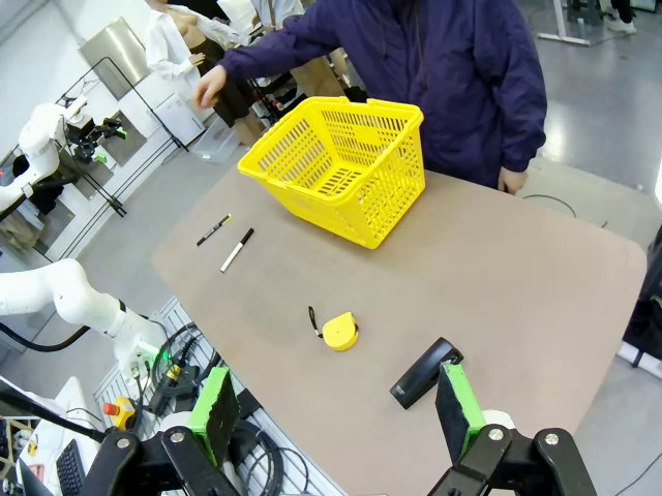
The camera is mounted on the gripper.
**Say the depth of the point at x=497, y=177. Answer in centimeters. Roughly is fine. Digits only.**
78

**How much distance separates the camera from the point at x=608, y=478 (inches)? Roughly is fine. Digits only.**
33

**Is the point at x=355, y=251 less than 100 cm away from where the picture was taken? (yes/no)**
yes

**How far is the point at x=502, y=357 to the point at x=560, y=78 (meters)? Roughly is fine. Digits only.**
2.45

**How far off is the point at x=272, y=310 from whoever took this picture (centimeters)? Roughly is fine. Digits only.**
86

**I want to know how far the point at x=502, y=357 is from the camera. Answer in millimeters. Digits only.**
517

